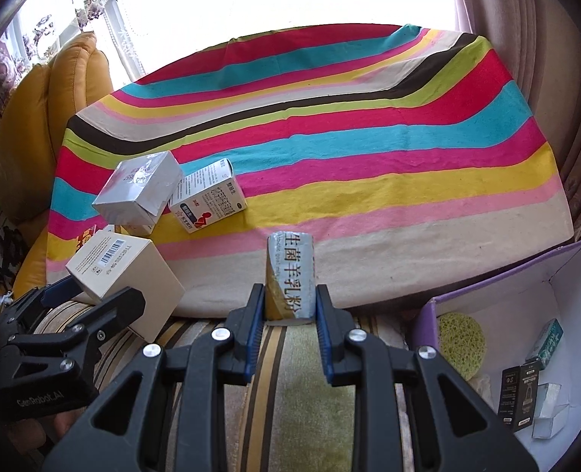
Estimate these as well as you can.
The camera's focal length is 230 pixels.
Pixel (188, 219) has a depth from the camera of 20.9 centimetres.
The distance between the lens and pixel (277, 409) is 9.5 centimetres.
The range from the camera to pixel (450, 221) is 17.4 centimetres.
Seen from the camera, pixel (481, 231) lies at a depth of 16.0 centimetres.
